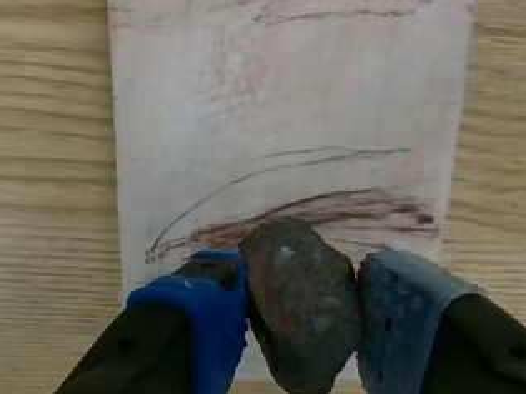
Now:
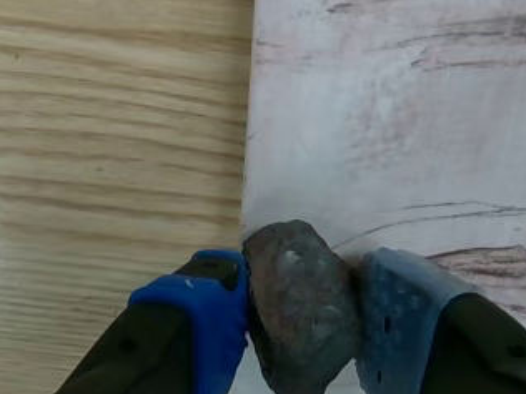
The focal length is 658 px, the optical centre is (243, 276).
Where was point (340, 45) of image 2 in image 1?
[186, 6]
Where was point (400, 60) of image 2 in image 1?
[243, 17]
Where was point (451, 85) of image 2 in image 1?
[294, 38]
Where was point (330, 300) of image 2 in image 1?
moved
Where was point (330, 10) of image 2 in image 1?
out of view
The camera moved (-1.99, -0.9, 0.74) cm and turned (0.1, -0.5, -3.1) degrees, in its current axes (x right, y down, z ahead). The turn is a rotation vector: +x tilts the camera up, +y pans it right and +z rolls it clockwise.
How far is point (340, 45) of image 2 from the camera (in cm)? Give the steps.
Match in image 1: (186, 6)
Lens distortion: small
Corrected for the turn = (186, 6) rotated by (-0.1, 0.5, 3.1) degrees = (206, 5)
Disparity in x = 206 - 340 = -134 px
Pixels from centre = 206 - 243 = -37 px
Depth = (focal length * move right - pixels from centre * move ahead) / disparity = (658 * (-1.99) - (-37) * 0.74) / (-134) = (-1309.42 - (-27.38)) / (-134) = -1282.04 / (-134) = 9.6 cm
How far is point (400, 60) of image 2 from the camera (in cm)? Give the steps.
Match in image 1: (243, 17)
Lens distortion: small
Corrected for the turn = (243, 17) rotated by (-0.1, 0.5, 3.1) degrees = (263, 19)
Disparity in x = 263 - 400 = -137 px
Pixels from centre = 263 - 243 = 20 px
Depth = (focal length * move right - pixels from centre * move ahead) / disparity = (658 * (-1.99) - 20 * 0.74) / (-137) = (-1309.42 - 14.8) / (-137) = -1324.22 / (-137) = 9.7 cm
